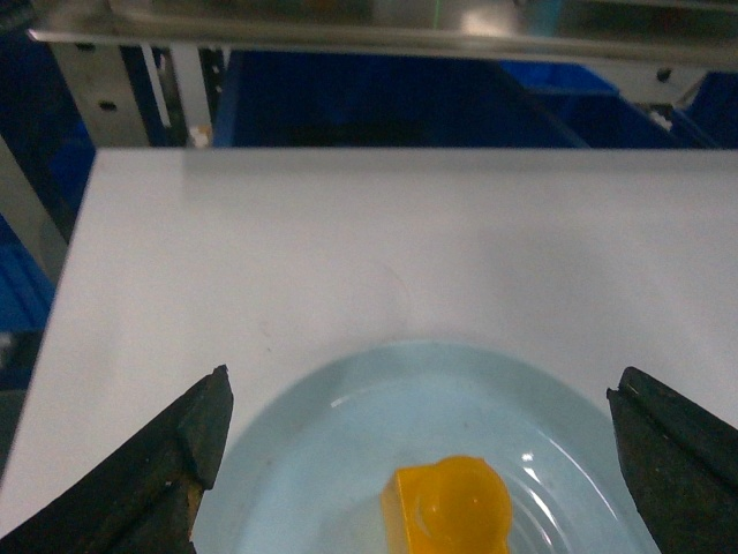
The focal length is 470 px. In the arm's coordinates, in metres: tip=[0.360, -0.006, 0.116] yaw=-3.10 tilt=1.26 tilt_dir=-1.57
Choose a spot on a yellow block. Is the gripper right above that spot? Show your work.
Yellow block: at (449, 508)
Where the gripper would land: (386, 484)
Error right in the image ~ 0.015 m
Error up in the image ~ -0.012 m
Image right, in the arm's axes = (cos(yaw), sin(yaw)) = (cos(-3.10), sin(-3.10)) = (-0.999, -0.042)
Image up, in the arm's axes = (-sin(yaw), cos(yaw)) = (0.042, -0.999)
Move = error right * image right + error up * image up = 0.015 * (-0.999, -0.042) + (-0.012) * (0.042, -0.999) = (-0.015, 0.011) m
New position = tip + move = (0.360, -0.006) + (-0.015, 0.011) = (0.345, 0.005) m
Length of the move = sqrt((-0.015)**2 + 0.011**2) = 0.019 m
Lined up (within 0.02 m)? 0.019 < 0.02, so yes
